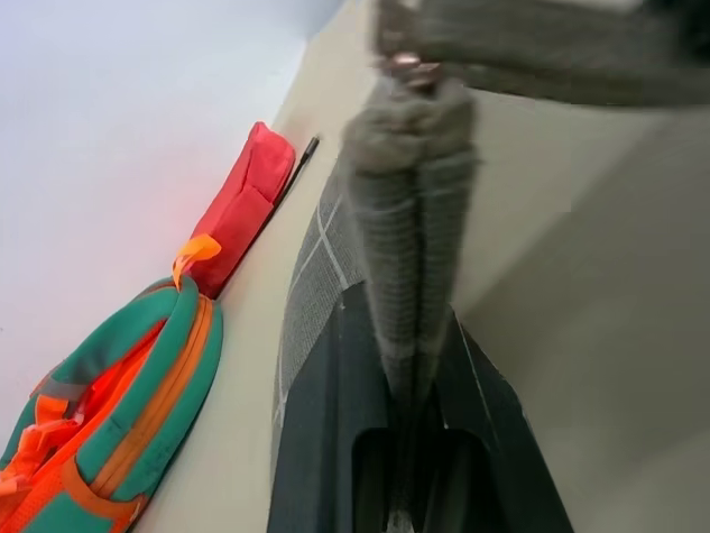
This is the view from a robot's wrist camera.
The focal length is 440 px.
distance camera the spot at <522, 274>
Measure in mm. 122mm, roughly.
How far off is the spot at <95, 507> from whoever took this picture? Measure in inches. Its depth is about 13in.
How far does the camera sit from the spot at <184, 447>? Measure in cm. Looks like 36cm.
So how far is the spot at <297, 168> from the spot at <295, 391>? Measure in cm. Just about 40cm.
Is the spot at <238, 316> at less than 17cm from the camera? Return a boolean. false
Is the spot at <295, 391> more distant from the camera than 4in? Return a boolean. false
